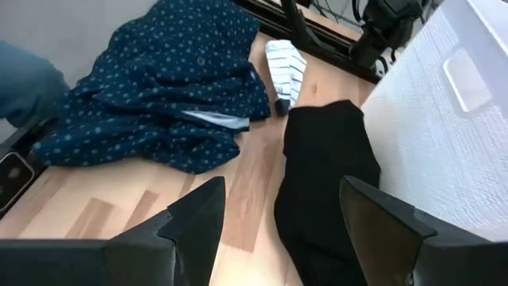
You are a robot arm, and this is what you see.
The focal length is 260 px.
For the jaws to reach the blue plaid garment seen at (173, 67), they need to travel 11 centimeters left, 3 centimeters up and 22 centimeters forward.
The fingertips lie closer to one of the small white cloth seen at (286, 62) and the black garment seen at (327, 145): the black garment.
